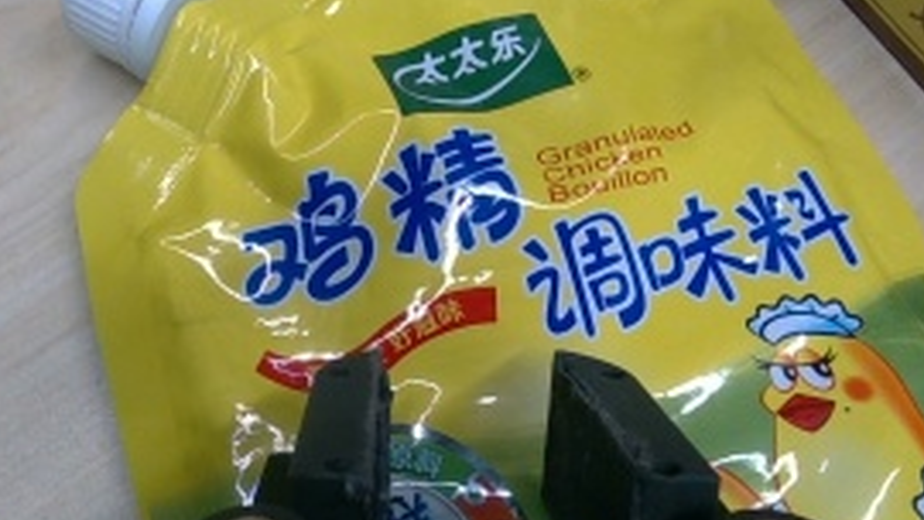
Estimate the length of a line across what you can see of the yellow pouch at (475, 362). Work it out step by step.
Actual size ~ 14.7 cm
Edge pixels: (130, 462), (922, 234)
Size in the image = sqrt((922 - 130)**2 + (462 - 234)**2) = 824 px
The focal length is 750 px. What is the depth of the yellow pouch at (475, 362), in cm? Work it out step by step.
Depth = focal length * actual size / size in the image = 750 * 14.7 / 824 = 13.4 cm
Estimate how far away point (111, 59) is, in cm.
14.9
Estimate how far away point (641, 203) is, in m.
0.124
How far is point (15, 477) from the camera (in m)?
0.120
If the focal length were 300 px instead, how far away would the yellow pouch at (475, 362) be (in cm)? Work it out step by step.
Depth = focal length * actual size / size in the image = 300 * 14.7 / 824 = 5.4 cm
